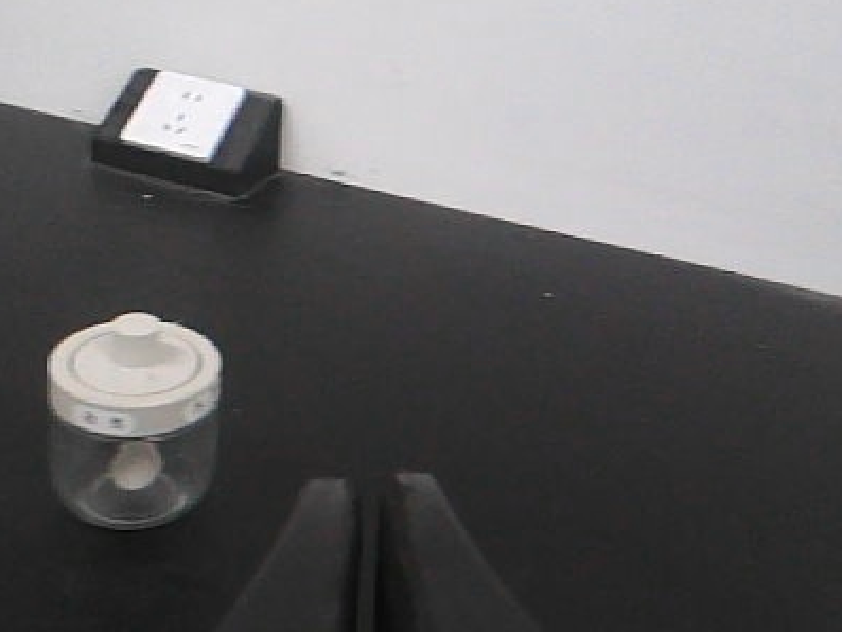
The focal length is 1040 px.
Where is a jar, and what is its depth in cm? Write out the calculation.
Location: (130, 378)
Endpoints: (133, 312), (133, 529)
Apparent size = 529 - 312 = 217 px
Physical size ~ 10.5 cm
Depth = focal length * physical size / apparent size = 1040 * 10.5 / 217 = 50.3 cm
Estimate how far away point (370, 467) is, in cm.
57.9
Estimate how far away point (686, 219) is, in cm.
87.0
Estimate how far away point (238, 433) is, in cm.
59.4
